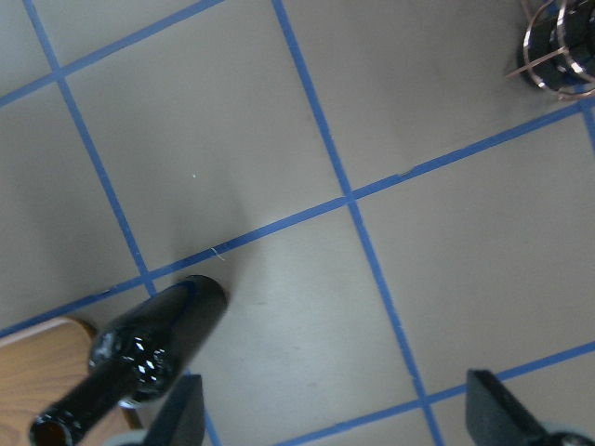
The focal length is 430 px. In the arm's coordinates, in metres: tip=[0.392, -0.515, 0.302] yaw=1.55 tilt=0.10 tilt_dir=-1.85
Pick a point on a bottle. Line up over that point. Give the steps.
Bottle: at (141, 352)
Spot straight below the gripper: (339, 258)
Error right in the picture ≈ -0.138 m
Error up in the picture ≈ -0.042 m
Picture right, in the arm's axes = (cos(yaw), sin(yaw)) = (cos(1.55), sin(1.55)) = (0.021, 1.000)
Picture up, in the arm's axes = (-sin(yaw), cos(yaw)) = (-1.000, 0.021)
Move = error right × picture right + error up × picture up = -0.138 × (0.021, 1.000) + (-0.042) × (-1.000, 0.021) = (0.039, -0.139) m
New position = tip + move = (0.392, -0.515) + (0.039, -0.139) = (0.431, -0.654) m
Length of the move = √(0.039² + (-0.139)²) = 0.144 m
Lined up to begin with (within 0.02 m)? 0.144 ≥ 0.02, so no
